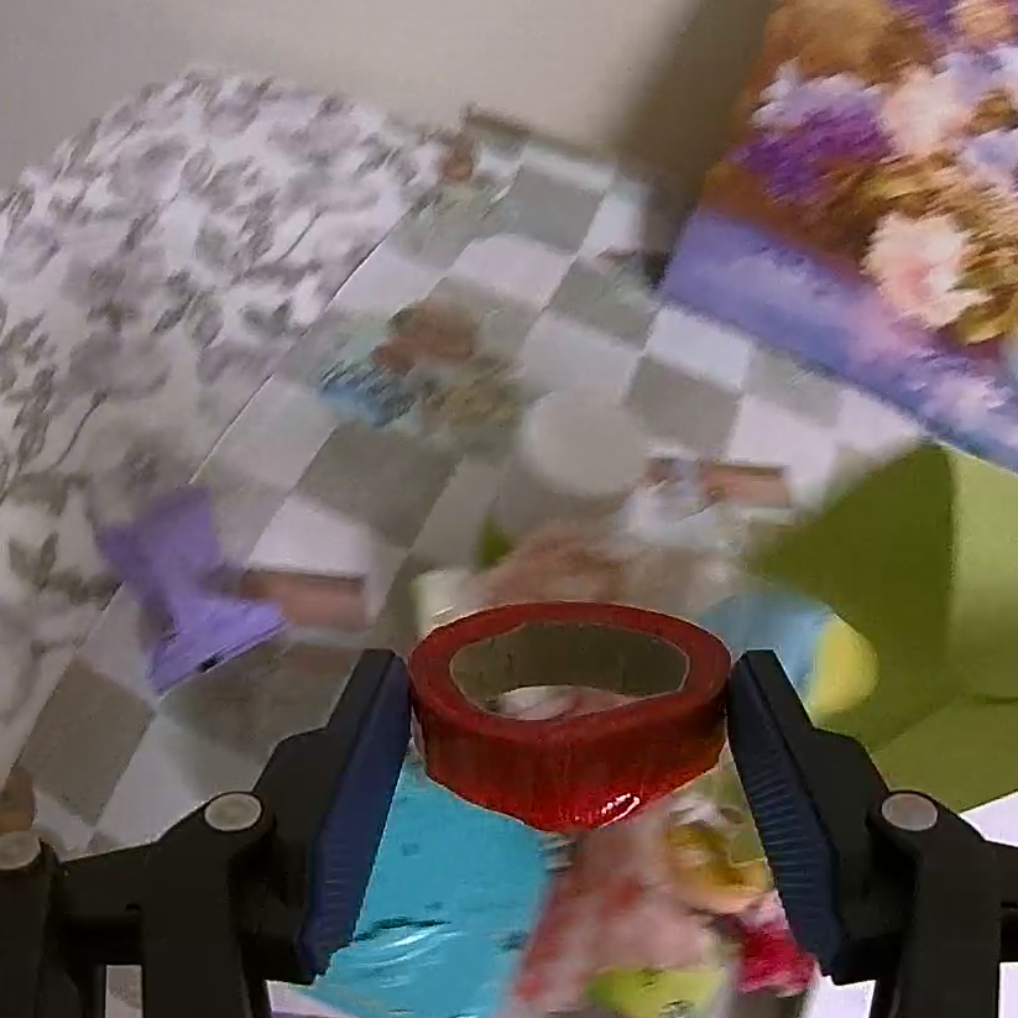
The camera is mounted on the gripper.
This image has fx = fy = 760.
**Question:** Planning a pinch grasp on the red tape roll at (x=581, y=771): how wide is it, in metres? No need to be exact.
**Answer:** Approximately 0.05 metres

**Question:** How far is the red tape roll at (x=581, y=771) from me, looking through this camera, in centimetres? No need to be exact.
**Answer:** Approximately 10 centimetres

